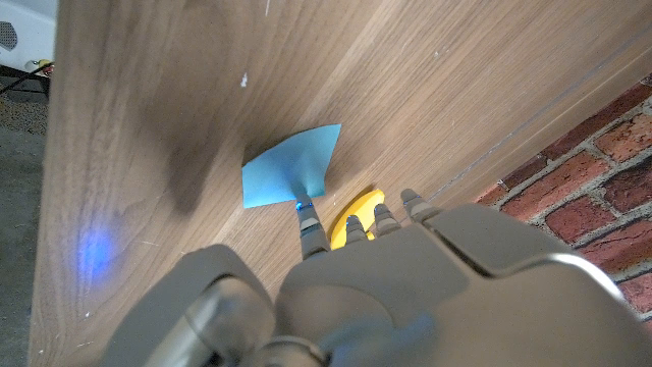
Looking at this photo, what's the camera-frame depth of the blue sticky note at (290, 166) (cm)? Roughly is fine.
19 cm

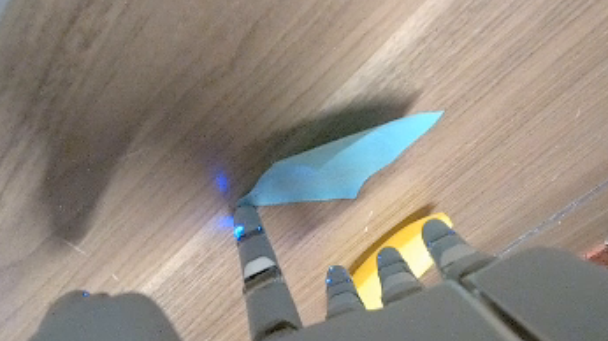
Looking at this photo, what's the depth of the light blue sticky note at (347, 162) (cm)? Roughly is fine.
20 cm

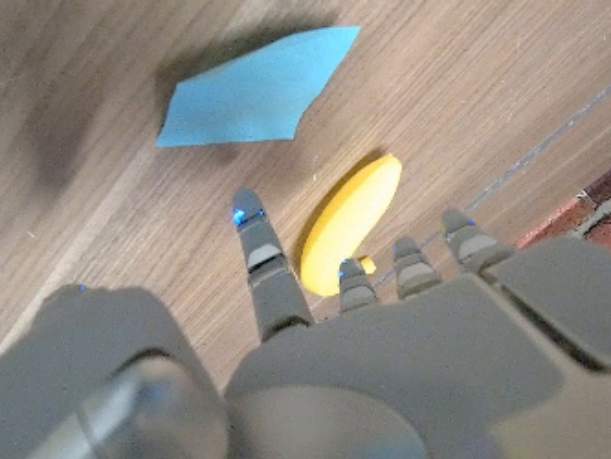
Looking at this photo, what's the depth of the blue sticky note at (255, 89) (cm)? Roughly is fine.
19 cm

